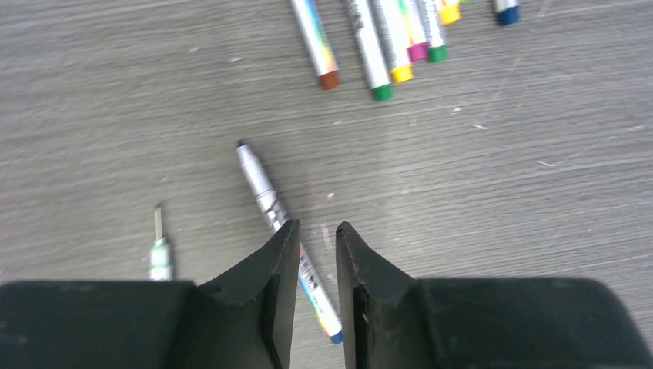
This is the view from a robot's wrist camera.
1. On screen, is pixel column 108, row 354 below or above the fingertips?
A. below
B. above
A. below
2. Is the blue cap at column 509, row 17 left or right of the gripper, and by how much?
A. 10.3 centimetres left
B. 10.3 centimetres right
B. 10.3 centimetres right
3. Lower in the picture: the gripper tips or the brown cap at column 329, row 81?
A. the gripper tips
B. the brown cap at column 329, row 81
A. the gripper tips
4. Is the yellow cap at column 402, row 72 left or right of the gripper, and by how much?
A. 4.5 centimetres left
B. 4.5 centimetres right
B. 4.5 centimetres right
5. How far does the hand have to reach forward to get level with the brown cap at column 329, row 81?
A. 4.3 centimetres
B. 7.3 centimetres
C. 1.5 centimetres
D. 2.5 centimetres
B. 7.3 centimetres
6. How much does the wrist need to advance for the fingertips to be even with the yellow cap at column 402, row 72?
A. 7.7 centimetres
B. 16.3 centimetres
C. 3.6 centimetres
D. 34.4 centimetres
A. 7.7 centimetres
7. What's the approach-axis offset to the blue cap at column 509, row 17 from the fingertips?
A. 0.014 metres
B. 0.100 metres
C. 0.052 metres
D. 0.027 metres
B. 0.100 metres
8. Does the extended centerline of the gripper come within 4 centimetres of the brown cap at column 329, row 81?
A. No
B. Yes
B. Yes
